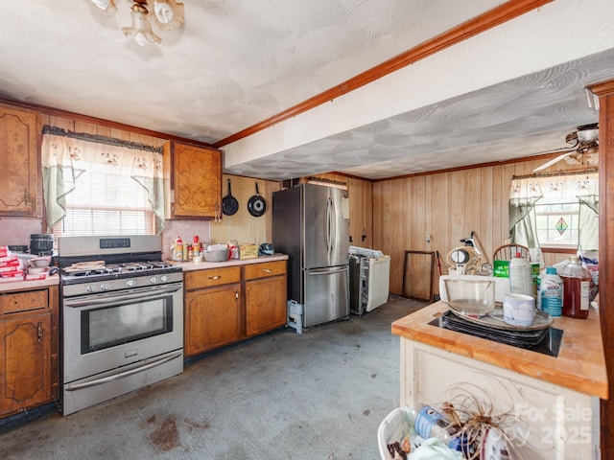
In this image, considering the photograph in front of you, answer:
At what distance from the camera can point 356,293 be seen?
13.6 feet

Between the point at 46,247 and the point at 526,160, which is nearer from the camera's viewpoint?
the point at 46,247

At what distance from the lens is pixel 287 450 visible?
5.33 feet

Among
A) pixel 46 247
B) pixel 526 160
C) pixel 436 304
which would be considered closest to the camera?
pixel 436 304

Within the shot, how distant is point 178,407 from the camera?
6.61ft

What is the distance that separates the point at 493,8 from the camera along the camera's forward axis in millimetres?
1258

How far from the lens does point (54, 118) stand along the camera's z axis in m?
2.39

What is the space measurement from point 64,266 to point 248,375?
6.11ft

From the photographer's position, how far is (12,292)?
1.79 m

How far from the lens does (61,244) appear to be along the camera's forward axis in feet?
7.71

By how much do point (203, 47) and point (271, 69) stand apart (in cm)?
42

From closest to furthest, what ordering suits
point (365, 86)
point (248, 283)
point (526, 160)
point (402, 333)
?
point (402, 333) < point (365, 86) < point (248, 283) < point (526, 160)

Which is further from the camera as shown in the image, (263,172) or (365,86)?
(263,172)

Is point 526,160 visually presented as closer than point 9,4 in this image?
No

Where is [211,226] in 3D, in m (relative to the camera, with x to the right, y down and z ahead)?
(-1.21, -0.04, 3.43)

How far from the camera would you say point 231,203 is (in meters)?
3.58

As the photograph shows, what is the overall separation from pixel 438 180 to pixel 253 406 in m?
4.40

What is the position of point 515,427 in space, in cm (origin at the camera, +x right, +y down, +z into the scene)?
(70, 66, 91)

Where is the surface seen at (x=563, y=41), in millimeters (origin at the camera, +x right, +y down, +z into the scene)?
(1093, -803, 1156)

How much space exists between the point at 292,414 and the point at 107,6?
2.46 m

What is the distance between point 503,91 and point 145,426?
117 inches

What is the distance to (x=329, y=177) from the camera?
15.7ft

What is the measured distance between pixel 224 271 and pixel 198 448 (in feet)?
5.02
